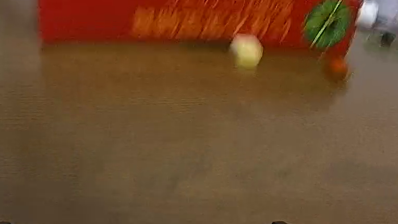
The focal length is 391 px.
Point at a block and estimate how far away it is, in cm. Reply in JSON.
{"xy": [246, 51], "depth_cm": 34.0}
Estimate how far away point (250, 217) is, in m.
0.187
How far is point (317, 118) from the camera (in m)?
0.269
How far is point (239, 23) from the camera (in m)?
0.353
